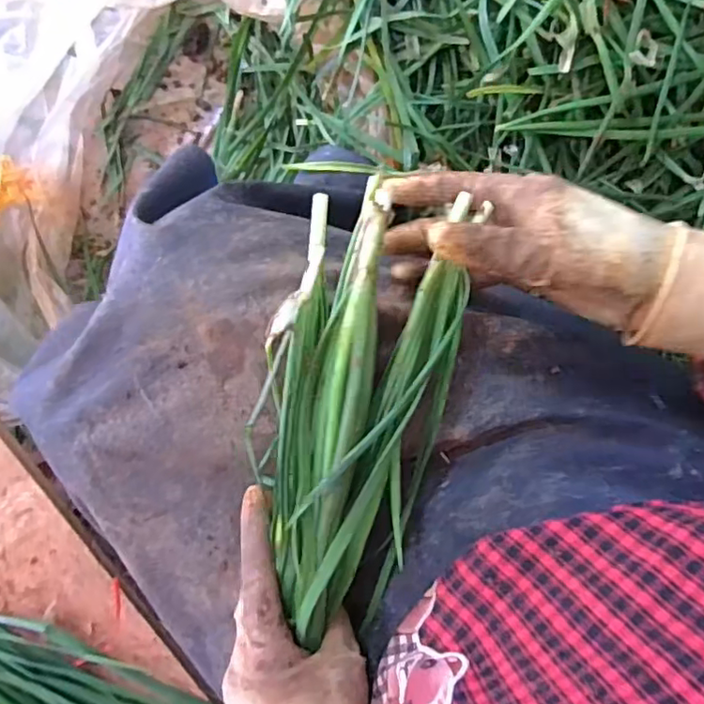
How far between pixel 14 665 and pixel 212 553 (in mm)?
311

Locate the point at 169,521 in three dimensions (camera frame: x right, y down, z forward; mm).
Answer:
(-115, 107, 379)

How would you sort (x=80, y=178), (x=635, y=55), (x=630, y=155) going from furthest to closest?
(x=80, y=178) → (x=630, y=155) → (x=635, y=55)

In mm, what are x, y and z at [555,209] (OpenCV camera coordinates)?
(101, -70, 289)

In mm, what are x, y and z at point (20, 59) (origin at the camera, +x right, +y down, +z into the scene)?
(-336, -297, 605)

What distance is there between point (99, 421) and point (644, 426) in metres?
0.32

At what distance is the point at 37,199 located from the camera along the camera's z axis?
724 mm

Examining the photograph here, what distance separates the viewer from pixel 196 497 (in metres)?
0.38

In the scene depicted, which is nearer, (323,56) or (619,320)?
(619,320)

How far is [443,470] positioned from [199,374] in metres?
0.16

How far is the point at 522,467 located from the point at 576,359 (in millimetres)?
76

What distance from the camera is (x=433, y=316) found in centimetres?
31.6

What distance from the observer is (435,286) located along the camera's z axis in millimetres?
311

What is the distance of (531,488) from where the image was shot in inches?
13.08

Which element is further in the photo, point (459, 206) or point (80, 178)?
point (80, 178)

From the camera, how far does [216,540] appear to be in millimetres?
382

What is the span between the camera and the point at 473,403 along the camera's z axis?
34.8 centimetres

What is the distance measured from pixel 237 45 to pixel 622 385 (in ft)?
1.92

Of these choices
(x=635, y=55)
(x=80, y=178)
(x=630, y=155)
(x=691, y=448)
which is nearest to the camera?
(x=691, y=448)

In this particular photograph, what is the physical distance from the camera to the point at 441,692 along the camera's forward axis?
0.27 metres

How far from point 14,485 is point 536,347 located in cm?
48.0

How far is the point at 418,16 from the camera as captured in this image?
539 millimetres

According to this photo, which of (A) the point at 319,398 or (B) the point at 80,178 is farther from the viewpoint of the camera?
(B) the point at 80,178
